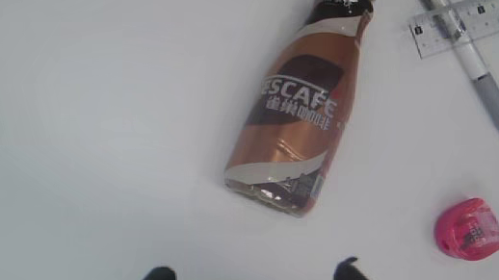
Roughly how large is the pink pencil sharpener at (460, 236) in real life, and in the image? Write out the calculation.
Actual span ≈ 4.1 cm
Edge pixels: (440, 247), (496, 219)
Apparent span = sqrt((496 - 440)^2 + (247 - 219)^2) = 63 px
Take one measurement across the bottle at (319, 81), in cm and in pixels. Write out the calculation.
Actual span ≈ 5.0 cm
Edge pixels: (275, 63), (353, 95)
Apparent span = sqrt((353 - 275)^2 + (95 - 63)^2) = 84 px
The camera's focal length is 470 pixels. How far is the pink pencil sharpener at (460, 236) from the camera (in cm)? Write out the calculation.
Distance = focal length * actual span / apparent span = 470 * 4.1 / 63 = 30.6 cm
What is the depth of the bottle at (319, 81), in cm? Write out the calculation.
Distance = focal length * actual span / apparent span = 470 * 5.0 / 84 = 28.0 cm
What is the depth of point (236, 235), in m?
0.311
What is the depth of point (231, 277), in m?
0.309
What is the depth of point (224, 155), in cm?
31.2
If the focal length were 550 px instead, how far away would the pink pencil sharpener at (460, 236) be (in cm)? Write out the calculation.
Distance = focal length * actual span / apparent span = 550 * 4.1 / 63 = 35.8 cm
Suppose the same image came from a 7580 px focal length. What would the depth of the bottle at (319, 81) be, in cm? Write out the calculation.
Distance = focal length * actual span / apparent span = 7580 * 5.0 / 84 = 451.2 cm
